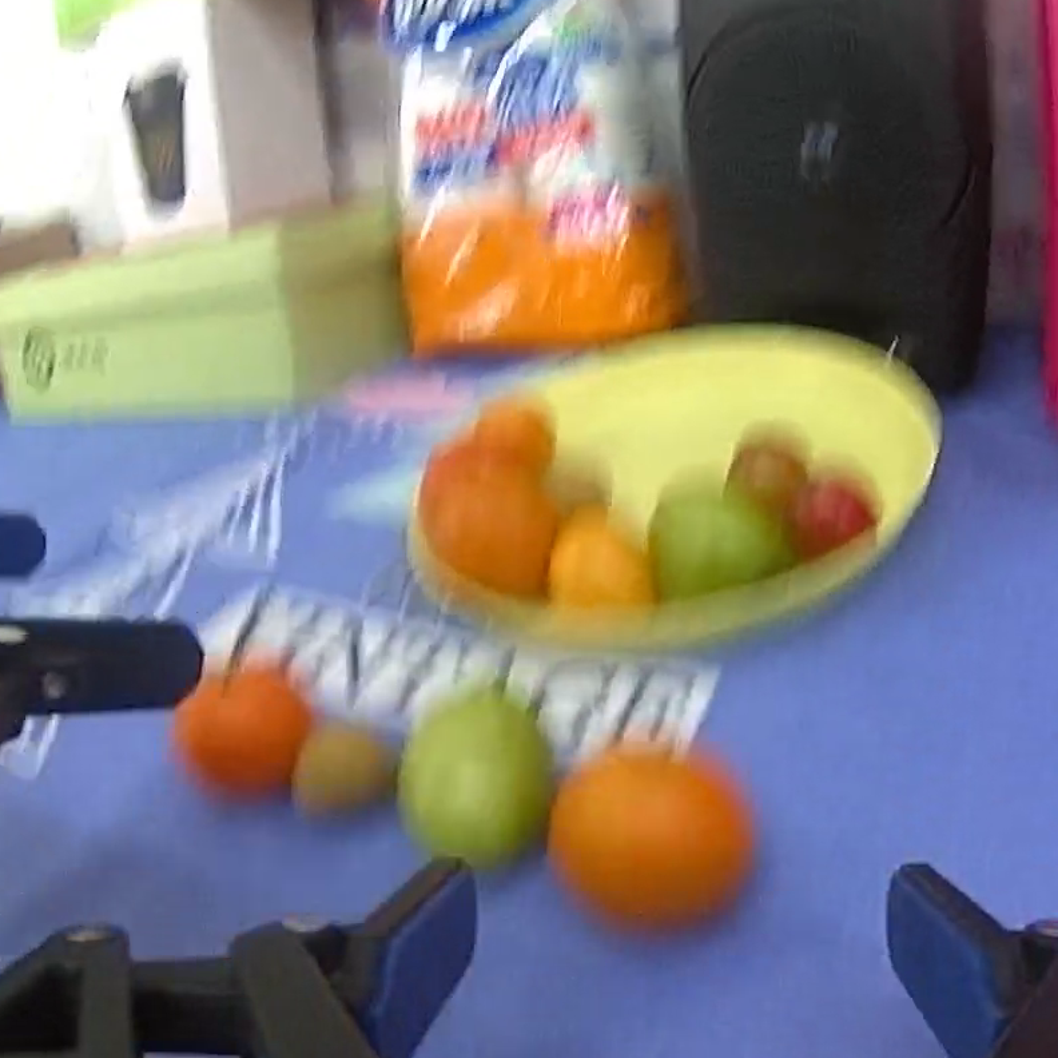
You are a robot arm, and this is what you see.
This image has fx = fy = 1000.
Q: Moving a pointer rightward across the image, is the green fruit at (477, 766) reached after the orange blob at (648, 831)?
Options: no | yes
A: no
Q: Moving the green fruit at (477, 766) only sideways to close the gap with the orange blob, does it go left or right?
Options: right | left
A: right
